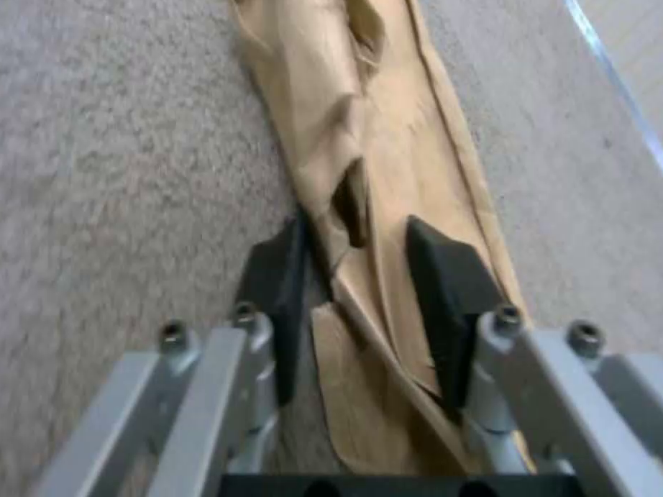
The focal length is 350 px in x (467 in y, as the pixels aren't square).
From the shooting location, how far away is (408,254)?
137 millimetres

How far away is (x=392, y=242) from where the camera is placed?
14.0 cm

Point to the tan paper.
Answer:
(367,157)

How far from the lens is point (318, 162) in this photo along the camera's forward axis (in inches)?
5.44

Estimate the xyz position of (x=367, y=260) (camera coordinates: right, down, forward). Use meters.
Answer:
(0.014, 0.003, 0.138)

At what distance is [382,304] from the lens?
0.438 ft

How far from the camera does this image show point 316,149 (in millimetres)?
138

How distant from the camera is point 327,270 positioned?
0.452ft

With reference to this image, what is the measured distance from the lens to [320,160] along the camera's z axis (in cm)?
13.8

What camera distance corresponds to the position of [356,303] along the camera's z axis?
130 millimetres
